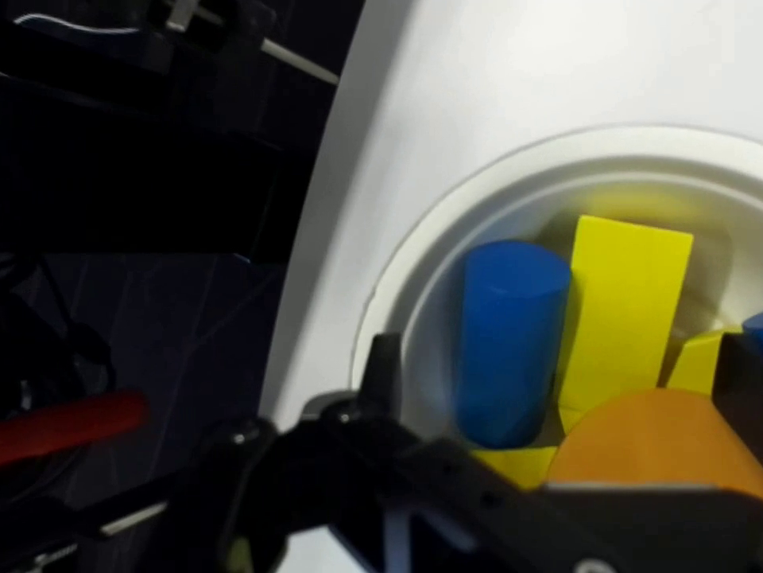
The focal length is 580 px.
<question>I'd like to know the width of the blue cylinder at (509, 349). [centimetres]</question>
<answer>2.9 cm.</answer>
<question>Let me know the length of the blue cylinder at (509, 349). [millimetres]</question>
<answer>62 mm.</answer>
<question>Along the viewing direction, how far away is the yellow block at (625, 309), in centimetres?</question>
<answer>16.6 cm.</answer>
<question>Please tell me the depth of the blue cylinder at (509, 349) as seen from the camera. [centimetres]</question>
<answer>16.2 cm.</answer>
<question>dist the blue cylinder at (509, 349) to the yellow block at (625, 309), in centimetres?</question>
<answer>3.5 cm.</answer>
